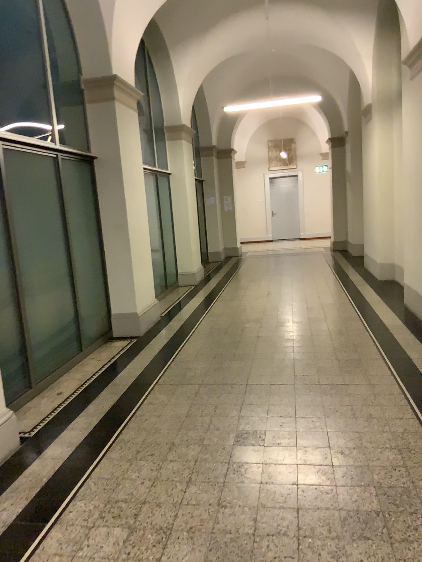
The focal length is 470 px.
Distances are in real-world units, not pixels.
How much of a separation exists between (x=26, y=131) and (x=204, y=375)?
2.65 meters

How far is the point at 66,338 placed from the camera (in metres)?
4.71

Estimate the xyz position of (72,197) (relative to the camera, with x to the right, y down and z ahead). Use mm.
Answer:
(-1446, -813, 4914)

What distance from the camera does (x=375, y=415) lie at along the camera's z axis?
3.20 meters

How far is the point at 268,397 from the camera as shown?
12.0 ft

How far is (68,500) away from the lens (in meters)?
2.51

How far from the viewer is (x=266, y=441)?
117 inches

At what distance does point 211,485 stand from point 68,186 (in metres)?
3.38

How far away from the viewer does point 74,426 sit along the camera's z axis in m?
3.41

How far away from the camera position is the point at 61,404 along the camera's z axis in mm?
3805

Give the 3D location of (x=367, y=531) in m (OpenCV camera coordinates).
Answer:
(0.72, 1.17, 2.13)

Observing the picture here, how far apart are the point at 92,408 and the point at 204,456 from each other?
1.23 m

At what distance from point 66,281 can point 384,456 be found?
11.0 ft

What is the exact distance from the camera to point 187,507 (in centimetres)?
240

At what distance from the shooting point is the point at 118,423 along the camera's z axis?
3.38 meters

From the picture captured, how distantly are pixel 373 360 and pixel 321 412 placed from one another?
1195 mm

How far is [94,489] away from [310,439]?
52.5 inches

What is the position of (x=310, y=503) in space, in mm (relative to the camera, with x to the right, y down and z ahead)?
(504, 1151, 2357)
